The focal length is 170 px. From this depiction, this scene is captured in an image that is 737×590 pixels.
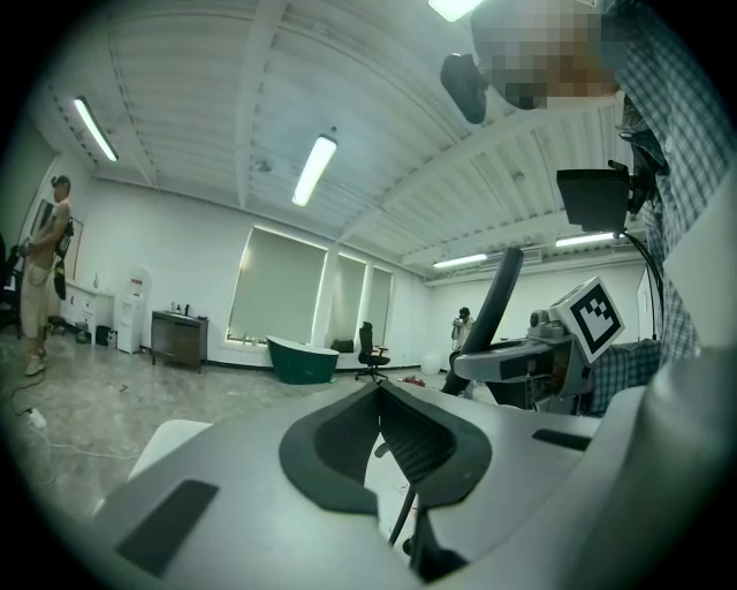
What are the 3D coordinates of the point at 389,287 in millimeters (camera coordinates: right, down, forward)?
(425, -146, 4502)

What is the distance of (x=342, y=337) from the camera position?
364.3 cm

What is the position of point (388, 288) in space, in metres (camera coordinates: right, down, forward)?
(0.392, -0.115, 4.472)

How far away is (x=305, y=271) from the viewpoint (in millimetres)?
3380

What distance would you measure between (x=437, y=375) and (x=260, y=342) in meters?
4.08

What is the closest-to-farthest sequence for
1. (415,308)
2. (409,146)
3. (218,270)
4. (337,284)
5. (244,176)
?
1. (409,146)
2. (244,176)
3. (218,270)
4. (337,284)
5. (415,308)

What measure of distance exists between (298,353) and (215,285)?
6.126 ft

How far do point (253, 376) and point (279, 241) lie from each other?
8.179 feet

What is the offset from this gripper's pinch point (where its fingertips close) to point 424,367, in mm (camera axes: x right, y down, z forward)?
(1307, 1864, 4098)

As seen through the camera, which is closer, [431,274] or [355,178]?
[355,178]

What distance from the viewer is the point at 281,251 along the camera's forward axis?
10.251ft

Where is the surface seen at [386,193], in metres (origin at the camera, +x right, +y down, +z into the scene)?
(0.181, -1.420, 2.261)

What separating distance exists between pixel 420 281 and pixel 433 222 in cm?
247.0

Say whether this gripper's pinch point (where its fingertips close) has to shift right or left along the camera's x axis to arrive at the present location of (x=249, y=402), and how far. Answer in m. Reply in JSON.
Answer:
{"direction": "left", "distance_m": 1.451}

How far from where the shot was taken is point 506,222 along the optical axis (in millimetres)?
2341

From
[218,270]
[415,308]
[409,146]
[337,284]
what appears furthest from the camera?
[415,308]

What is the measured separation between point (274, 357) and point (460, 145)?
3582 millimetres

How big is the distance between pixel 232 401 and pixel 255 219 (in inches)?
120.39

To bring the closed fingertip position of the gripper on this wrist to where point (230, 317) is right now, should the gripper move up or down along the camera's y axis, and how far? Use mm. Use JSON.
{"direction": "down", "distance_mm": 371}

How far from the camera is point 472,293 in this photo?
4150mm

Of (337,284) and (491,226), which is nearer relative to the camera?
(491,226)

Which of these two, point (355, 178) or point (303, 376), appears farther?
point (303, 376)

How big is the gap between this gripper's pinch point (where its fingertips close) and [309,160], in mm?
2027

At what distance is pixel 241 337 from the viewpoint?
2587 mm

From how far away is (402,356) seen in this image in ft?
14.44

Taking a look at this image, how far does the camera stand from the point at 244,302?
2.68 metres

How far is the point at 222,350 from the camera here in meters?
2.30
